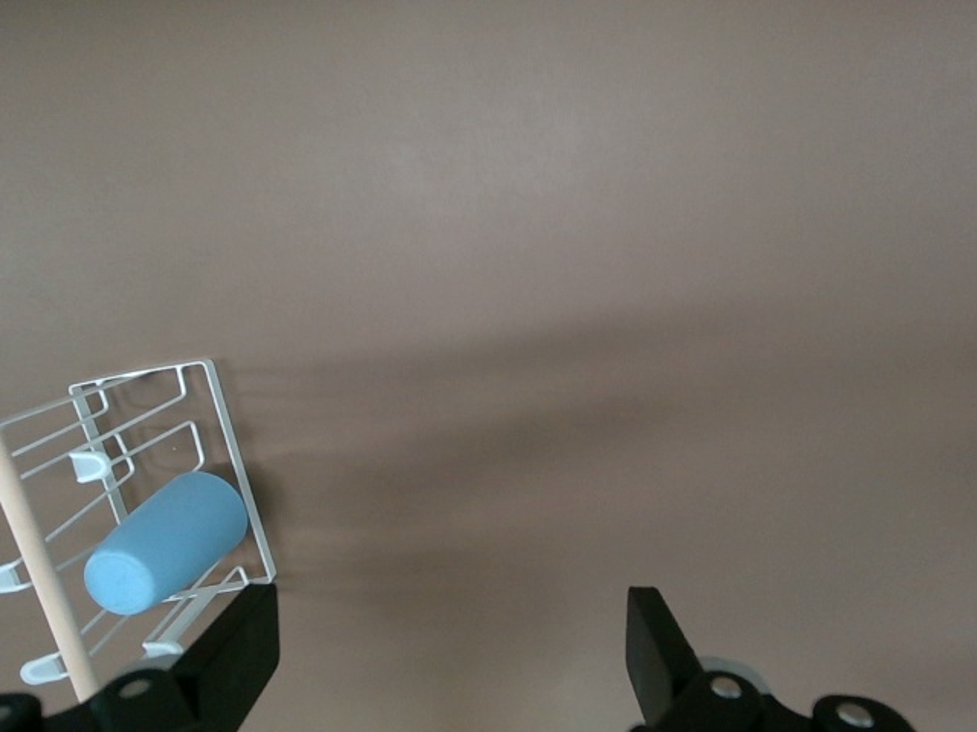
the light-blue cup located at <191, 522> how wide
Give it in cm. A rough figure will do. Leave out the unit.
7
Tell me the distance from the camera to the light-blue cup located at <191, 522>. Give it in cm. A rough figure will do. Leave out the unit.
46
